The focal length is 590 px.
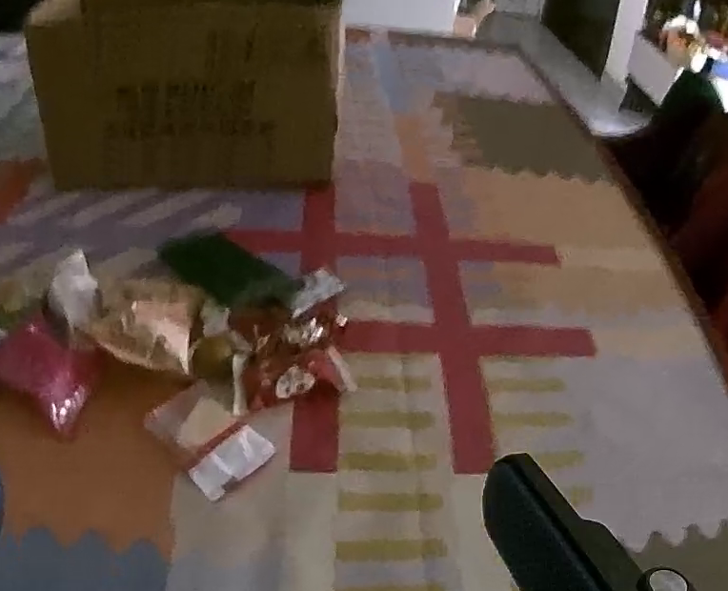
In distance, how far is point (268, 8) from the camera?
35.1 cm

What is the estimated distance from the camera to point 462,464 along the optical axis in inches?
11.83

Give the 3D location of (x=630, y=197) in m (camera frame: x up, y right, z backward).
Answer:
(0.088, 0.256, -0.512)

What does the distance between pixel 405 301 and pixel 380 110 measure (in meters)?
0.277

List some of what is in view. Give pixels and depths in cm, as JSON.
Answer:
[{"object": "dark green packet", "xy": [226, 265], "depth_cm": 36.5}, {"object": "golden bag", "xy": [143, 333], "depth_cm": 29.7}, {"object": "pink bag", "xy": [43, 377], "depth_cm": 27.5}, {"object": "open cardboard box", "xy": [192, 86], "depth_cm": 38.4}, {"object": "pale packet", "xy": [222, 440], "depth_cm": 28.5}]

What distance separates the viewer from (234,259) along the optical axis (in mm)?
372

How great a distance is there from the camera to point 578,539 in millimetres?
83

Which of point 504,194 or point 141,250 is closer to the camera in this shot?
point 141,250

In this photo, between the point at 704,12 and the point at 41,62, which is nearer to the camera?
the point at 41,62

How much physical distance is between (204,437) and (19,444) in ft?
0.340

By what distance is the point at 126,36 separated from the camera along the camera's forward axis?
34.9cm

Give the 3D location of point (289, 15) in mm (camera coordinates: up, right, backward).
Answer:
(185, -43, -356)

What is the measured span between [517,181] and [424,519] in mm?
331

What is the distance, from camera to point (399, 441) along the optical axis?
30.7 centimetres

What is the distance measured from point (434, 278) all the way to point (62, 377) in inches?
9.69

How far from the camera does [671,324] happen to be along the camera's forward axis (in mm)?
395

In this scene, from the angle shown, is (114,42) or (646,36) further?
(646,36)

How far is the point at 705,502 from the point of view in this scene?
291 mm
